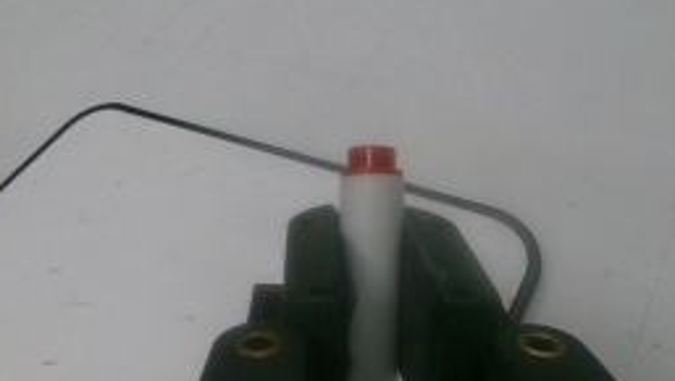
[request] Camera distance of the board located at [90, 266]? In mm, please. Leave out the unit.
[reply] 191
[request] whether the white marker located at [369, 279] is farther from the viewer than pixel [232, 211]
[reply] No
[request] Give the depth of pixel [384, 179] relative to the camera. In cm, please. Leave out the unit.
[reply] 9.3
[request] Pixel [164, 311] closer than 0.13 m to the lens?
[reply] No
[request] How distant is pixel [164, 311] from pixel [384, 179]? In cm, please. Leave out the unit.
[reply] 10.7
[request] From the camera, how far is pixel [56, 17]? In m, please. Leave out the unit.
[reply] 0.332
